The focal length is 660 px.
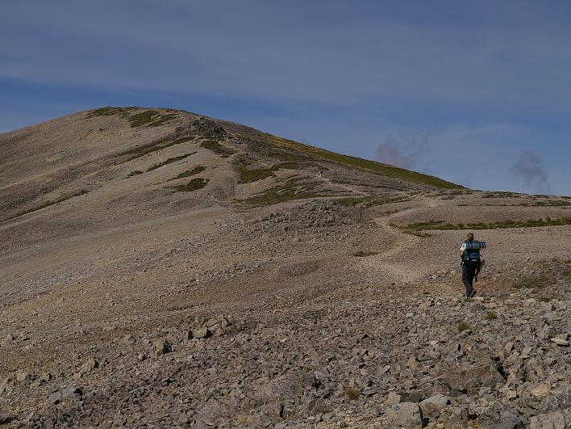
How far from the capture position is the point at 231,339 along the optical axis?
2362 centimetres

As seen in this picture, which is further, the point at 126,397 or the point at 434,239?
the point at 434,239

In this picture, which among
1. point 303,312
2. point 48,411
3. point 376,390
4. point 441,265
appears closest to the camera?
point 376,390

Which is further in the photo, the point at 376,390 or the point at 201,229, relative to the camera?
the point at 201,229

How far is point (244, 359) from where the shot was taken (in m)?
21.1

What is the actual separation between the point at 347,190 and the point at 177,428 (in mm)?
52263

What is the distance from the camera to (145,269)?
39.6 m

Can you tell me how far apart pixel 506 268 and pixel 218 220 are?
2642cm

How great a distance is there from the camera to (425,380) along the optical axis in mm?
16682

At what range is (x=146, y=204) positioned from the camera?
65523mm

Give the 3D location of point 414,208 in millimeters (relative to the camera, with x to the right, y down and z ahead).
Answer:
(10414, -453, 52937)

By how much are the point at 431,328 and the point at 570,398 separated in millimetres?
7554

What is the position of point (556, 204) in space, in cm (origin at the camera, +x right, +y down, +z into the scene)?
(2254, -80, 5458)

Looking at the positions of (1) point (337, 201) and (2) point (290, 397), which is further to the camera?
(1) point (337, 201)

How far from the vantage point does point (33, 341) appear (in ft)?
98.8

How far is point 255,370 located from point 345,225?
25858 mm

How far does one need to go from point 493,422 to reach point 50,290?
32.4 m

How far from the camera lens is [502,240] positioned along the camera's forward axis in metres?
40.3

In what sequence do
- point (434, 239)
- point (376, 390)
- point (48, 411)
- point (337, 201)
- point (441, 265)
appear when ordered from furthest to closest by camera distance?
point (337, 201), point (434, 239), point (441, 265), point (48, 411), point (376, 390)

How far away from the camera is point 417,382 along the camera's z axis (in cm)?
1673

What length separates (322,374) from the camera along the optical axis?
61.2 feet

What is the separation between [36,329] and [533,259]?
23.9 m

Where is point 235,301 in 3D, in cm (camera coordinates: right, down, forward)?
(-235, 412, 3117)
